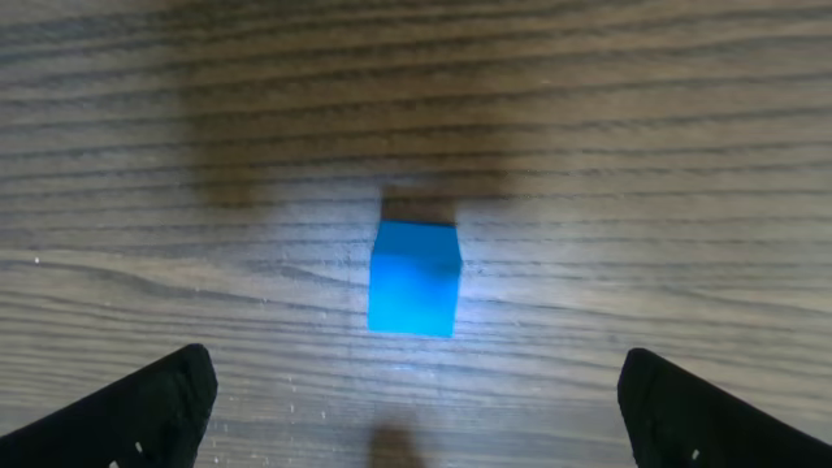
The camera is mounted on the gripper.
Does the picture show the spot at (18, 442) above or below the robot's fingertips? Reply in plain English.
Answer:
In the picture, the spot at (18, 442) is below the robot's fingertips.
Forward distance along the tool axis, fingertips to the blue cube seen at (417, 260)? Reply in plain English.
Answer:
1.2 inches from the fingertips.
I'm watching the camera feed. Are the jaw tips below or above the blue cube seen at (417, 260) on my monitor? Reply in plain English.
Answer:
The jaw tips appear below the blue cube seen at (417, 260) in the photo.
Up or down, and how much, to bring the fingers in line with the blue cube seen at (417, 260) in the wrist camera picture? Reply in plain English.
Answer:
Should be 0.4 inches up.
